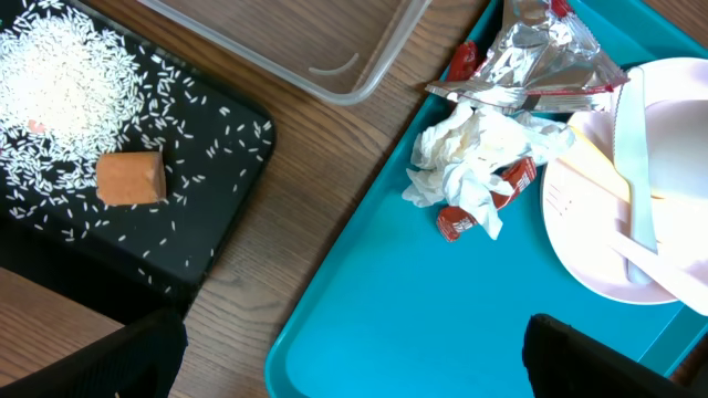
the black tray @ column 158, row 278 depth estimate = 290 mm
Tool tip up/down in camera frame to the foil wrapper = Up
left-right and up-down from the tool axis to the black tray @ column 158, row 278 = Left: 159 mm and down: 113 mm
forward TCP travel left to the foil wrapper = 176 mm
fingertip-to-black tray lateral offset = Left: 159 mm
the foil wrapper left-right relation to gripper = Right
